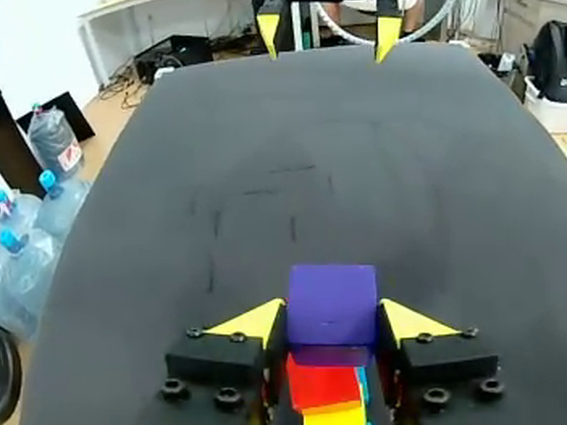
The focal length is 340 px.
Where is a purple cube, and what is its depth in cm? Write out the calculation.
Location: (331, 304)
Endpoints: (288, 305), (377, 305)
Size in pixels = 377 - 288 = 89 px
True size: about 2.8 cm
Depth = focal length * true size / size in pixels = 340 * 2.8 / 89 = 10.7 cm
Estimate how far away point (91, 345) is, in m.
0.24
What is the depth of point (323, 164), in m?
0.42
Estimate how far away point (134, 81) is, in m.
2.42
